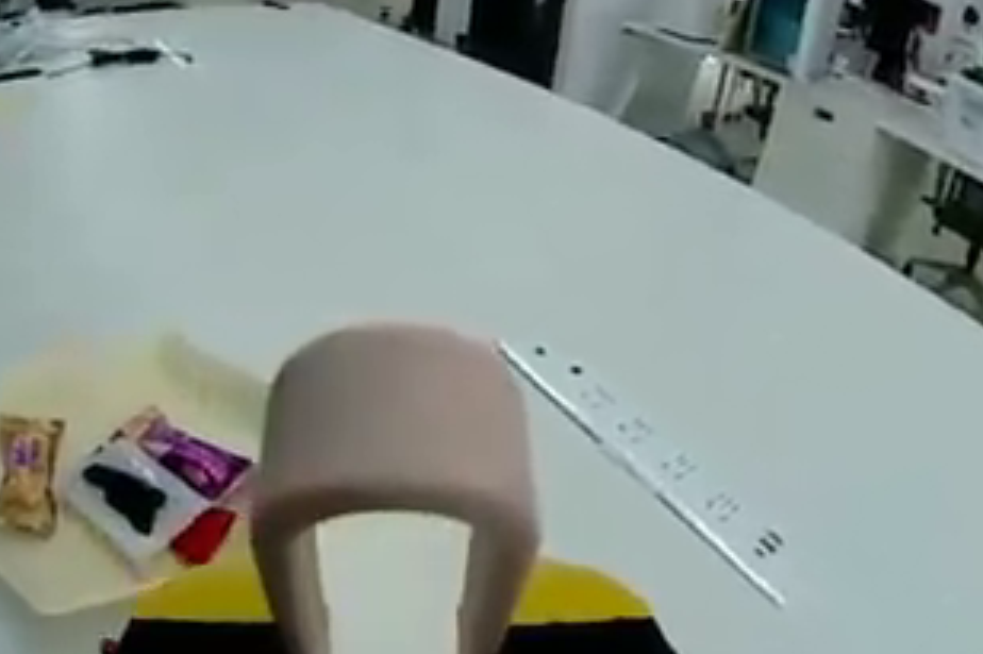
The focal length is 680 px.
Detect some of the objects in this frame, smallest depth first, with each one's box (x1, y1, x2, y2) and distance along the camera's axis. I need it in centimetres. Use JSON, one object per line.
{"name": "purple wrapped candy", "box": [134, 415, 252, 501], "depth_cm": 35.9}
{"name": "white power strip", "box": [498, 341, 792, 606], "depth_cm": 41.6}
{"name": "white cabinet", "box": [753, 83, 881, 246], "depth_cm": 194.9}

